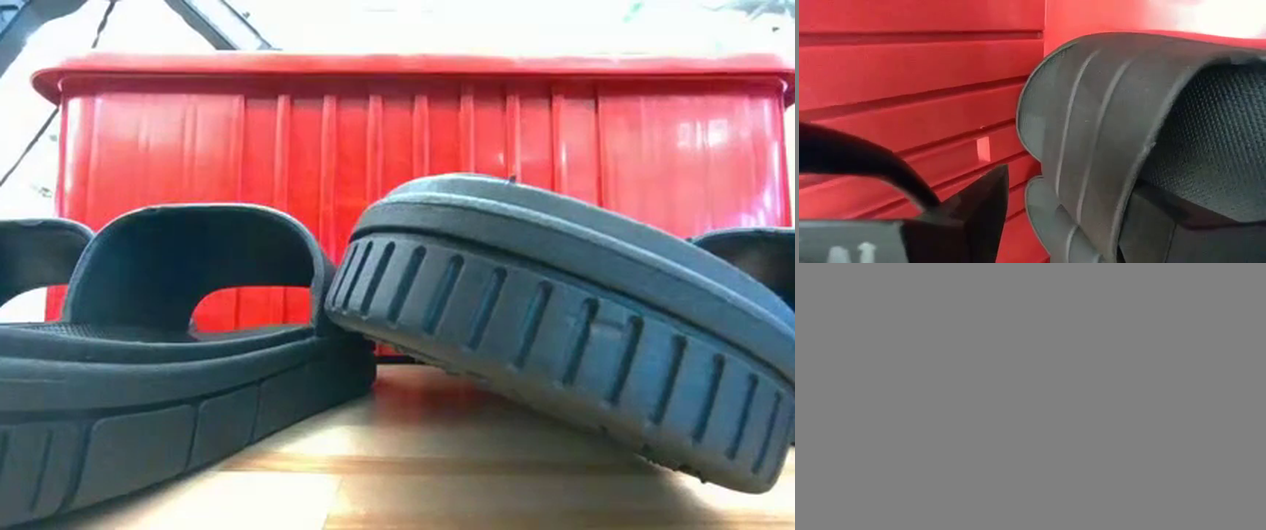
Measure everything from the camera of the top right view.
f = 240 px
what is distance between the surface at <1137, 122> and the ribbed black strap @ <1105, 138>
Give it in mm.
15 mm.
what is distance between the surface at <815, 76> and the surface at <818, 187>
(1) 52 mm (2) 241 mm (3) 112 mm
1
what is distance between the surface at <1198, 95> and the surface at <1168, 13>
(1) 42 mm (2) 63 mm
1
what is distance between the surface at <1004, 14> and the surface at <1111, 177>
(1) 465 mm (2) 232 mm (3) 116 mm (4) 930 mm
3
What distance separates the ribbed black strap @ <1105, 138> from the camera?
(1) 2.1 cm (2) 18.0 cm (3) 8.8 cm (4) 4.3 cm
3
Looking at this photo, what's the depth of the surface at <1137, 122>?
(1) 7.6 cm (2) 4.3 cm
1
